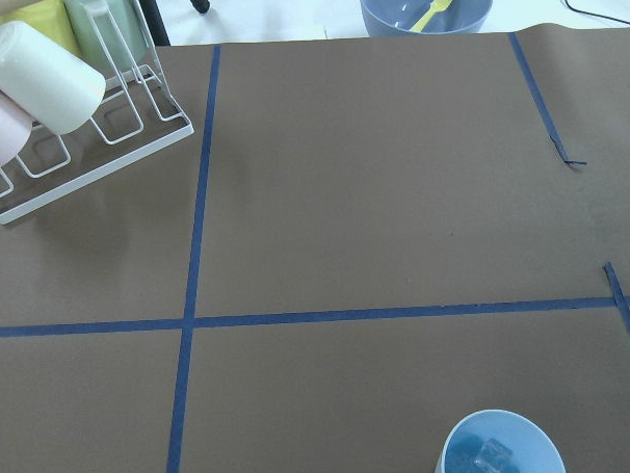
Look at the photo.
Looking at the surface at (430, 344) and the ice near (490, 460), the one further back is the surface at (430, 344).
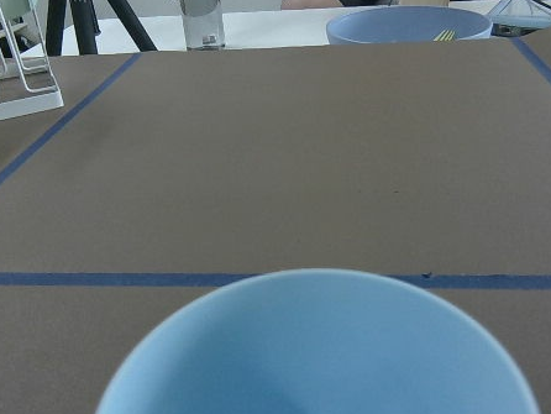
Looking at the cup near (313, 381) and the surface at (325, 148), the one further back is the surface at (325, 148).
